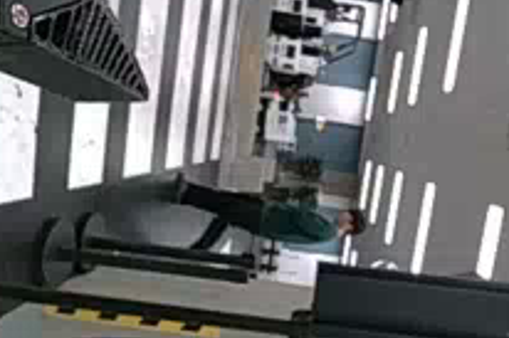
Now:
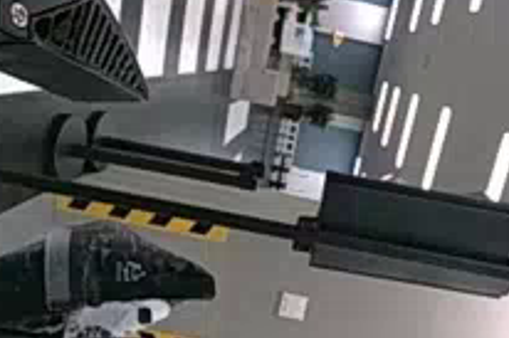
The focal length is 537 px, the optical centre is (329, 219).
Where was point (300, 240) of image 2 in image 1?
[294, 335]
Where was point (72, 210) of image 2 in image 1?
[61, 315]
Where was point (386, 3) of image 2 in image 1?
[364, 87]
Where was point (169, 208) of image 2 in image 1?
[158, 311]
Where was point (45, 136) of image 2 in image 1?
[34, 243]
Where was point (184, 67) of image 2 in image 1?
[171, 162]
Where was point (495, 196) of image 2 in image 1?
[486, 271]
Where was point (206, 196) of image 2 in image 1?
[196, 293]
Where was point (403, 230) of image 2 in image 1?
[399, 318]
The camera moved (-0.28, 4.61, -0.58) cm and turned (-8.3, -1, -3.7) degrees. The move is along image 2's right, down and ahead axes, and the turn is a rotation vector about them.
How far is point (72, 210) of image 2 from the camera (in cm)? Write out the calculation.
Same point in image 1: (61, 315)
Lens distortion: small
Without the rotation = (61, 315) rotated by (8.3, 1, 3.7) degrees = (73, 219)
Shift in y = 219 − 210 = 9 px, too small to triangulate
Estimated depth ≈ 234.3 cm
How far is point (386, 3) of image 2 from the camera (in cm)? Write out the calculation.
Same point in image 1: (364, 87)
Lens distortion: small
Without the rotation = (364, 87) rotated by (8.3, 1, 3.7) degrees = (387, 4)
Shift in x = 387 − 386 = 1 px, too small to triangulate
Estimated depth ≈ 898.1 cm
